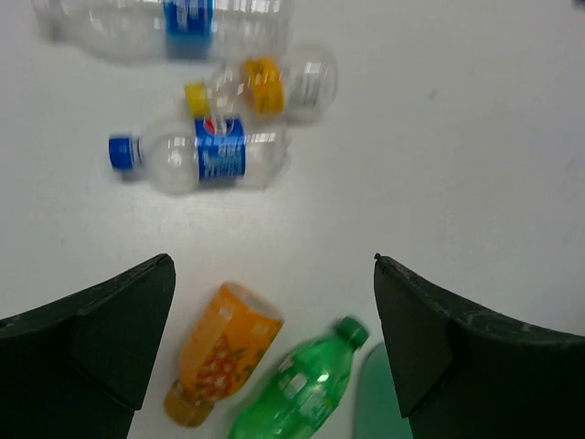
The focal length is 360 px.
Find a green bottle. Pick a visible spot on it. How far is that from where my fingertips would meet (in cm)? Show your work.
Where the fingertips would meet: at (272, 263), depth ~ 14.9 cm
Green bottle: at (297, 390), depth ~ 30.6 cm
Forward = object depth - fingertip depth = 30.6 - 14.9 = 15.7 cm
Right of the fingertips ~ 1.6 cm
Down from the fingertips ~ 12.6 cm
Total distance = sqrt(forward**2 + right**2 + down**2) = sqrt(15.7**2 + 1.6**2 + 12.6**2) = 20.2 cm
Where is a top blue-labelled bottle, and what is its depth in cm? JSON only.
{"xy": [174, 23], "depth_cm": 31.7}
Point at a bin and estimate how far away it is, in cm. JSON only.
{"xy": [368, 407], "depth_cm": 36.6}
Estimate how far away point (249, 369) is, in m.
0.29
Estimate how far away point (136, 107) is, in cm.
34.6
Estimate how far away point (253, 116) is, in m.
0.34
